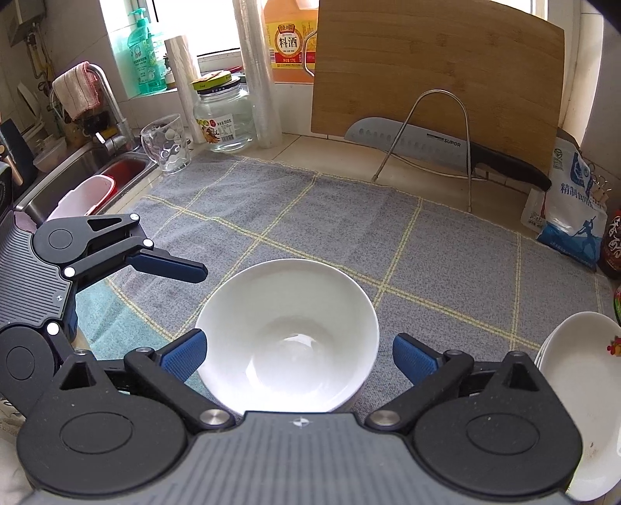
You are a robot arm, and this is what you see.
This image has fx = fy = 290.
range the cutting board at (439, 74) to the knife at (443, 150) - 10.6 cm
far object the top bowl at (287, 338) vs the mat at (349, 218) - The mat
the surface at (188, 47) z-depth - 40.6 cm
deeper object, the cutting board at (439, 74) vs the surface at (213, 299) - The cutting board at (439, 74)
